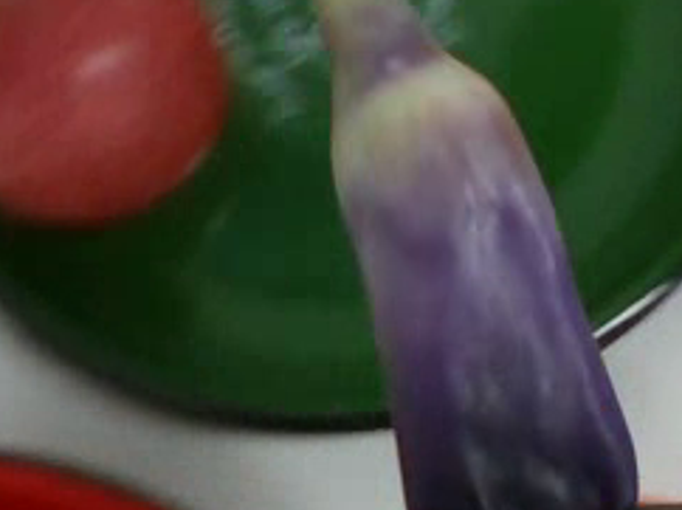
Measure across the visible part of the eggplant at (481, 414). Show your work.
Real size: about 2.5 cm
Edges: (396, 432), (612, 388)
Size in pixels = sqrt((612 - 396)^2 + (432 - 388)^2) = 220 px
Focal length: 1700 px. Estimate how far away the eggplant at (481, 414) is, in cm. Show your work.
Depth = focal length * real size / size in pixels = 1700 * 2.5 / 220 = 19.3 cm
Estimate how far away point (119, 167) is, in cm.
38.0
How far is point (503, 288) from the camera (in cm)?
19.0
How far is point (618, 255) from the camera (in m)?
0.393
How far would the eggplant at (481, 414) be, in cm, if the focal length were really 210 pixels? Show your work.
Depth = focal length * real size / size in pixels = 210 * 2.5 / 220 = 2.4 cm
